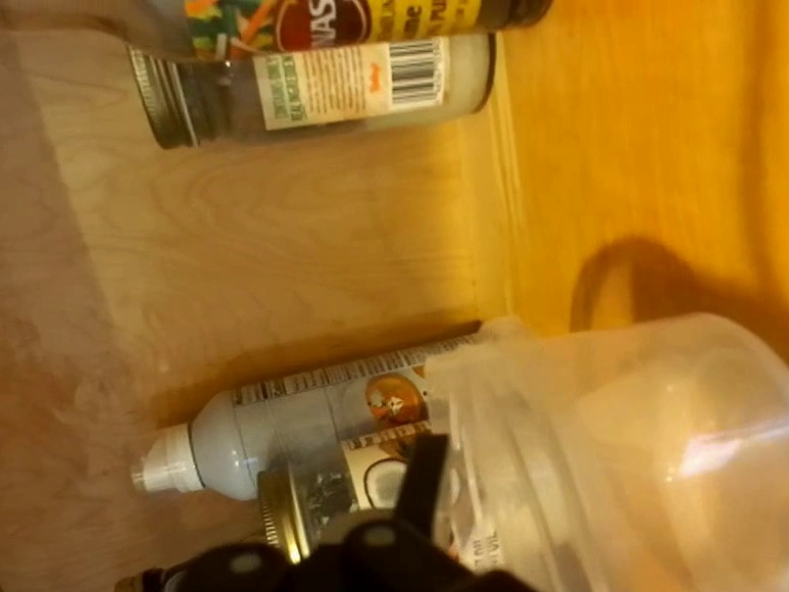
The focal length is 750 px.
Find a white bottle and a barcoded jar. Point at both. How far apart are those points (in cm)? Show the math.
White bottle: at (287, 420), depth ≈ 36.0 cm
Barcoded jar: at (413, 83), depth ≈ 30.4 cm
Difference in the image plane ≈ 15.6 cm
Depth difference = 36.0 − 30.4 = 5.6 cm
Total distance = √(difference in the image plane² + depth difference²) = √(15.6² + 5.6²) = 16.6 cm
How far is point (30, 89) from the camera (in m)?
0.324
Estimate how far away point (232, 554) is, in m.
0.107
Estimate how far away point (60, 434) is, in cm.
38.5
